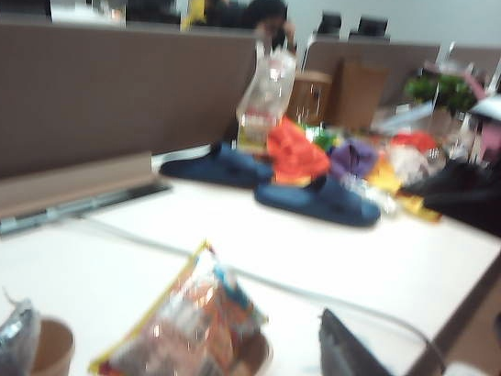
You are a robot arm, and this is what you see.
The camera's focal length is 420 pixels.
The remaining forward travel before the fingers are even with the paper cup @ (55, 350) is 21 centimeters.
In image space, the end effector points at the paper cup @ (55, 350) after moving down.
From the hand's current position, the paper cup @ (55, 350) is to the left.
